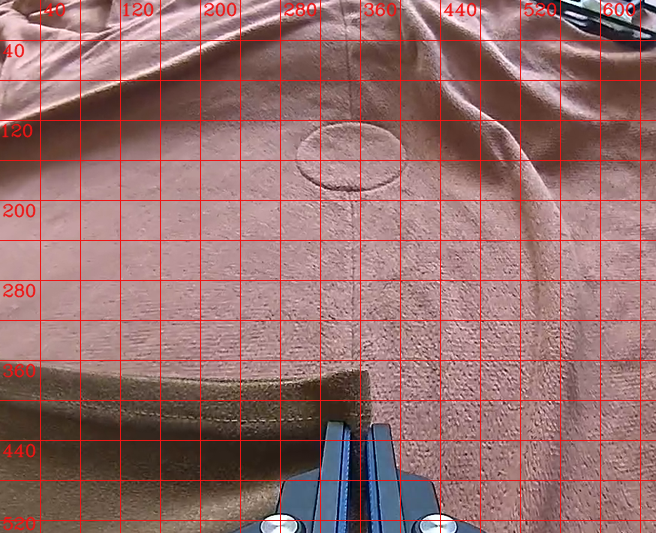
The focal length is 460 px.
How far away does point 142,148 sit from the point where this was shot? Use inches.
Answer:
10.3
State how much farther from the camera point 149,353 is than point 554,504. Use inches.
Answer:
1.5
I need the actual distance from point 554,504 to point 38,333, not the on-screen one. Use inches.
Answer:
9.6
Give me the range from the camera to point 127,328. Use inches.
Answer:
7.8
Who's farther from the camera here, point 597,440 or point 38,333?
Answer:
point 38,333
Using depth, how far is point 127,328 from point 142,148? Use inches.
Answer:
4.7
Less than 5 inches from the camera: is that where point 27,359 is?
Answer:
No.
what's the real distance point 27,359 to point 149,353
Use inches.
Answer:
2.7
